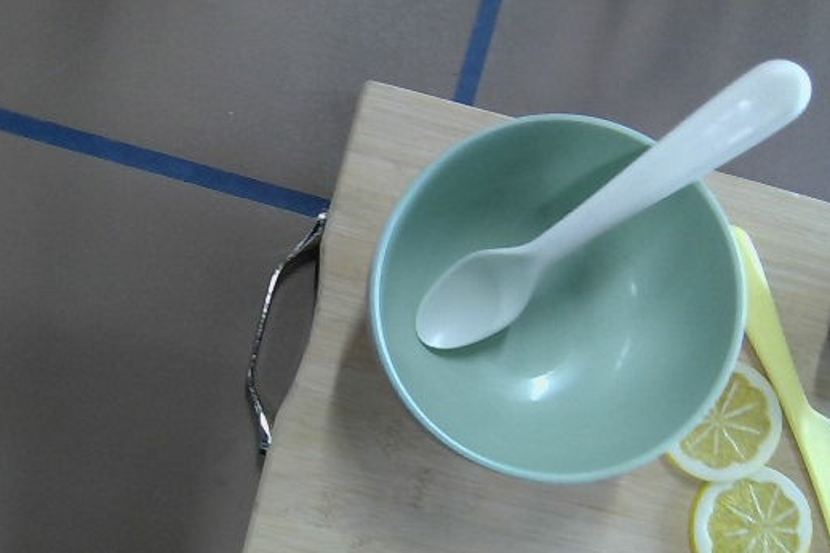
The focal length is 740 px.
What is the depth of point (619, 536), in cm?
34.4
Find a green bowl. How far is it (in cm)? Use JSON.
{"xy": [618, 357], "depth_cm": 30.9}
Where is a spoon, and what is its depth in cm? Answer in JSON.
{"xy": [482, 291], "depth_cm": 30.6}
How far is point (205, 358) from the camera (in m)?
0.345
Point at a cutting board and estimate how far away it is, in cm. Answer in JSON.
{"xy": [376, 523], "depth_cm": 33.8}
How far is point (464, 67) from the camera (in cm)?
35.3
